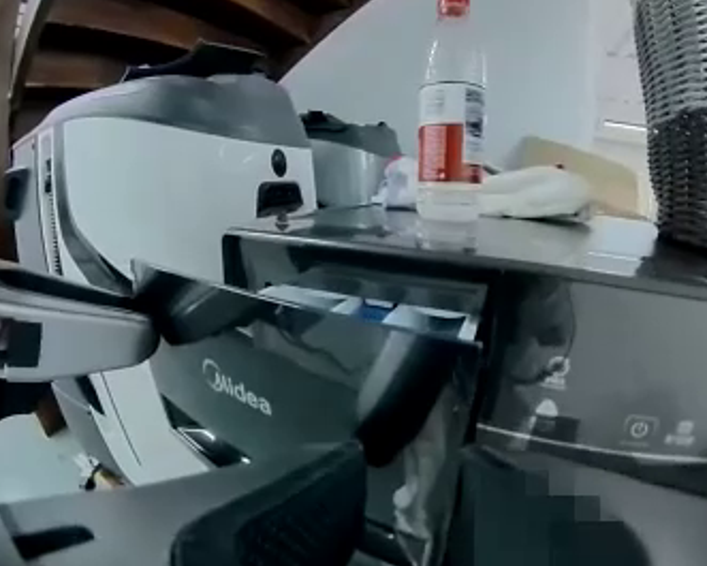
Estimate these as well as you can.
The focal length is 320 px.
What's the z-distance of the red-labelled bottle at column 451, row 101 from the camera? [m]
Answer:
Close to 0.249 m.
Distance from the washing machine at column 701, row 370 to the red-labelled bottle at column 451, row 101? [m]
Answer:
About 0.268 m apart.
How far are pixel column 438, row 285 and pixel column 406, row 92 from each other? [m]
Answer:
It's about 1.551 m.
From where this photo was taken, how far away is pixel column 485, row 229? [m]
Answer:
It's roughly 0.240 m from the lens.
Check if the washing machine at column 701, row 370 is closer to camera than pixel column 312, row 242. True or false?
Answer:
true
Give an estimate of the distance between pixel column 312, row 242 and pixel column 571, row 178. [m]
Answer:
Estimated: 0.338 m.
